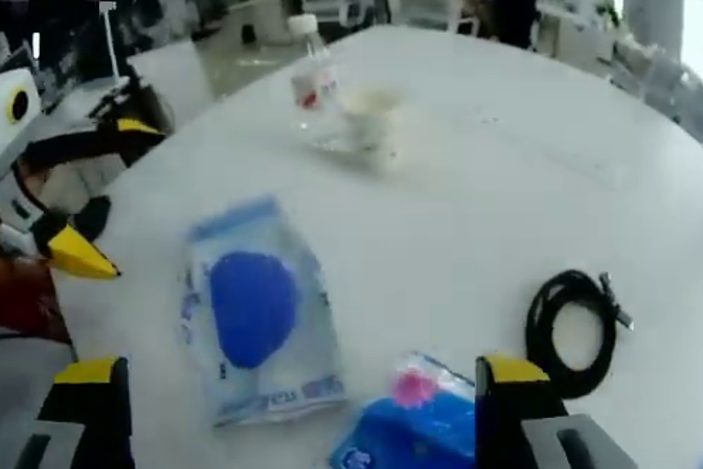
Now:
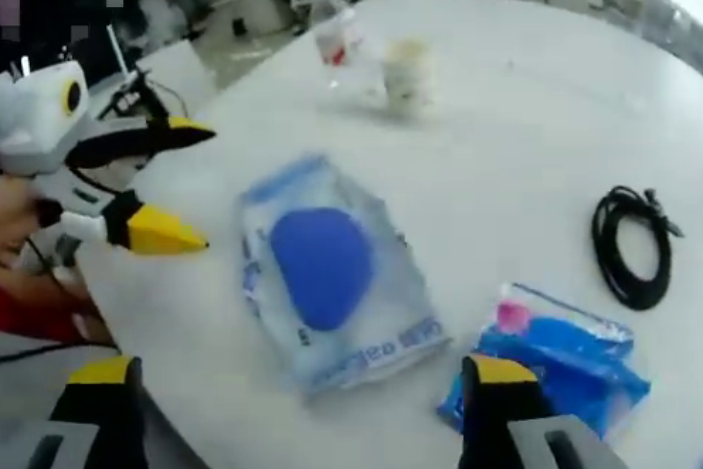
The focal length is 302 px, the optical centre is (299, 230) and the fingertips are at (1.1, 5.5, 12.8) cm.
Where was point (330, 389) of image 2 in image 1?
[232, 422]
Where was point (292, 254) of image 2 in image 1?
[225, 293]
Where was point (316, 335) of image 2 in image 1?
[233, 371]
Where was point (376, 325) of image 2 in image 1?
[285, 372]
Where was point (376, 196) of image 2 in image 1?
[311, 251]
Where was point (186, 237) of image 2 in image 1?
[101, 265]
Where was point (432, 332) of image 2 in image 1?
[334, 389]
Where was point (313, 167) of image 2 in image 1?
[263, 212]
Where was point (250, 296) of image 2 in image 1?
[185, 324]
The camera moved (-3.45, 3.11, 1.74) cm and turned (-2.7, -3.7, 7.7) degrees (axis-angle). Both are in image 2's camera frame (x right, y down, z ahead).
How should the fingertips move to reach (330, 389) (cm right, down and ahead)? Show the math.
Match in image 1: (232, 422)
Lens distortion: too large to triangulate
Depth ≈ 15.8 cm
Right of the camera ≈ 1.8 cm
Down from the camera ≈ 9.3 cm
Offset = (right, down, depth) - fingertips = (1.8, 9.3, 15.8) - (1.1, 5.5, 12.8) = (0.7, 3.8, 3.0) cm
Would closing now pinch that exact spot? no
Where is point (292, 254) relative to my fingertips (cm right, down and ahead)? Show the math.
Match in image 1: (225, 293)
Lens distortion: small
With the camera's turn undone = (225, 293) rotated by (2.7, 3.7, -7.7) degrees = (254, 285)
Parallax in x = 254 - 292 = -38 px
Pixels from centre = 254 - 299 = -45 px
Depth = (focal length · move right - pixels from centre · move ahead) / parallax = (302 · (-3.45) - (-45) · 1.74) / (-38) = (-1041.9 - (-78.3)) / (-38) = -963.6 / (-38) = 25.4 cm
Right of the camera = (x - centre x) · depth / focal length = (292 - 299) · 25.4 / 302 = -0.6 cm
Down from the camera = (y - centre y) · depth / focal length = (254 - 230) · 25.4 / 302 = 2.0 cm
Offset = (right, down, depth) - fingertips = (-0.6, 2.0, 25.4) - (1.1, 5.5, 12.8) = (-1.7, -3.5, 12.6) cm
Would closing now pinch that exact spot? no
